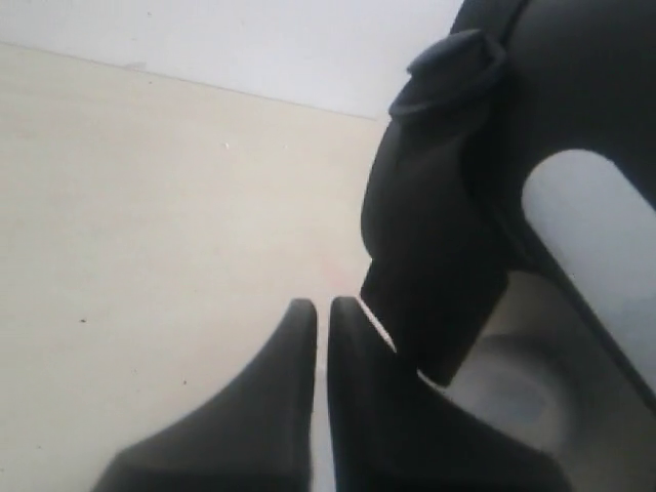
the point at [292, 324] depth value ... 10.1 centimetres
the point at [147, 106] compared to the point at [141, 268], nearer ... the point at [141, 268]
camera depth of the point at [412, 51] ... 70.1 centimetres
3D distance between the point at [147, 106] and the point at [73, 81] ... 7.3 centimetres
